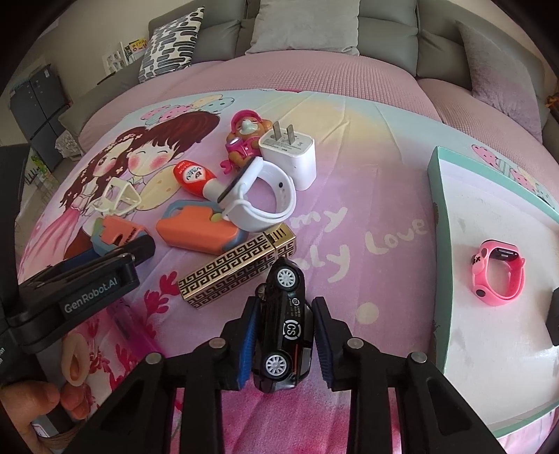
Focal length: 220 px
(1) Estimate depth: the gold patterned lighter.
Solution: 12.4 cm
(2) What width must the gripper clear to close on the gold patterned lighter?
Solution: 2.3 cm
(3) Distance from the gold patterned lighter @ x=237, y=269 to the black toy car @ x=287, y=331?
Solution: 4.9 cm
(4) farther from camera: the black toy car or the teal-rimmed white tray?
Solution: the teal-rimmed white tray
